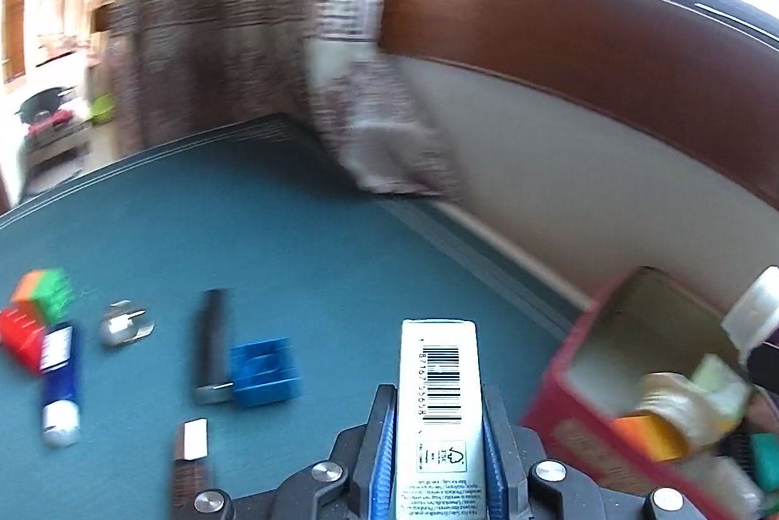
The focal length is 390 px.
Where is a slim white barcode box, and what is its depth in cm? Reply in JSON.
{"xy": [438, 412], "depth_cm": 10.5}
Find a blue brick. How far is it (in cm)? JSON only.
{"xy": [264, 371], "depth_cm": 20.4}
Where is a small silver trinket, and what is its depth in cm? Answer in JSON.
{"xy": [126, 322], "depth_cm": 20.2}
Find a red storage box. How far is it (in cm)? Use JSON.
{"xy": [574, 417], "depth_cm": 18.1}
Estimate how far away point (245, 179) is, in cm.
37.7
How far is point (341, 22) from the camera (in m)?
0.29
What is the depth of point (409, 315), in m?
0.28
